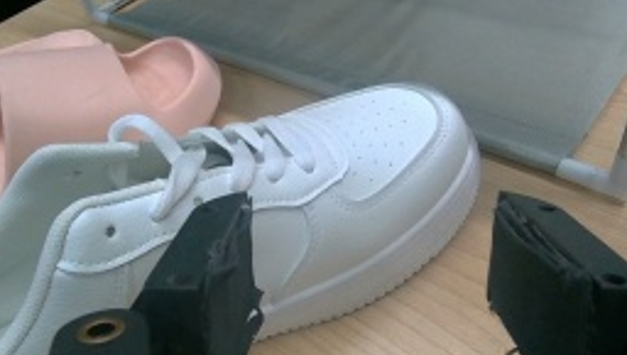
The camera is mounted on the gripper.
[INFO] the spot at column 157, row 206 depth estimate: 7 inches
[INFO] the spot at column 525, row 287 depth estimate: 3 inches
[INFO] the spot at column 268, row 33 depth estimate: 17 inches
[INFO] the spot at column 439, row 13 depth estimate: 16 inches
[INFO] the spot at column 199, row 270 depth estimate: 3 inches
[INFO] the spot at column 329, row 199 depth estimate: 8 inches
